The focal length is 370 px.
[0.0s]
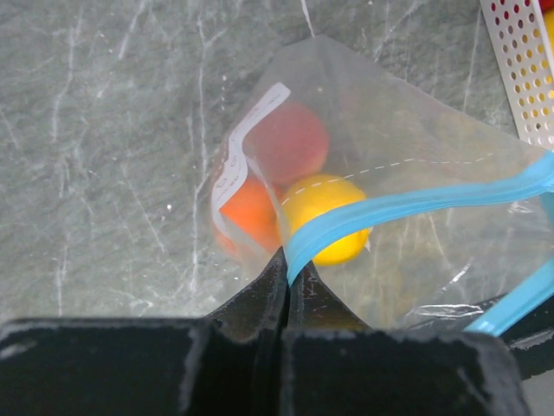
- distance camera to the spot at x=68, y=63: 38 cm
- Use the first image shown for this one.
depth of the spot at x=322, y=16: 38 cm
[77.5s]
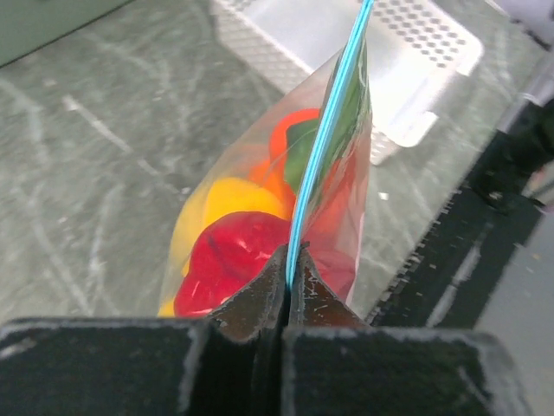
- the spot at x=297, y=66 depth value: 42 cm
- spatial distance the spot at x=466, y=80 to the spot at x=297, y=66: 30 cm
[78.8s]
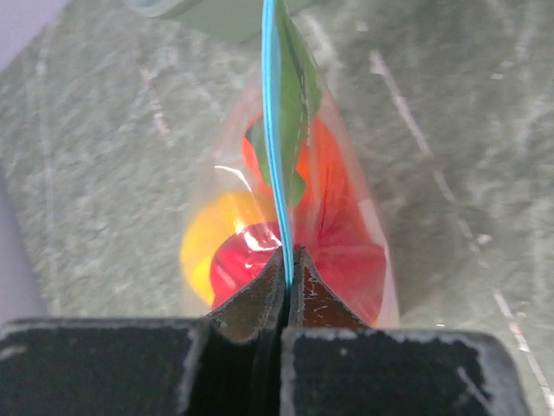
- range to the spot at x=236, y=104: 37 cm
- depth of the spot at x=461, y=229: 28 cm
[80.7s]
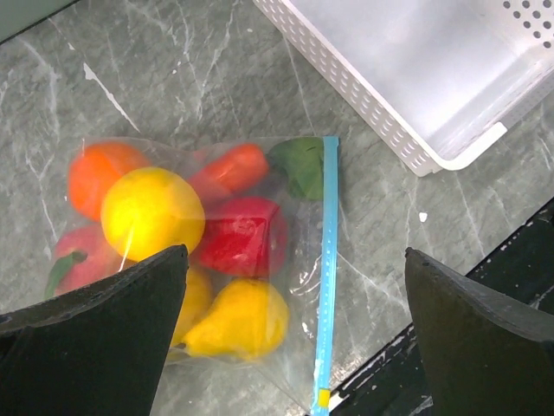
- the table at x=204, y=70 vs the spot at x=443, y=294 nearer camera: The spot at x=443, y=294
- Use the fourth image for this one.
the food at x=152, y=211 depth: 28 cm
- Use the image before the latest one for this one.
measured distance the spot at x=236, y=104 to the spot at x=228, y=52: 5 cm
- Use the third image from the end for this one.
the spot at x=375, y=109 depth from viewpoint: 51 cm
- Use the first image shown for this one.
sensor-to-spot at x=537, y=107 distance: 36 cm
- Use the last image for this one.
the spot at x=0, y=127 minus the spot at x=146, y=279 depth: 30 cm
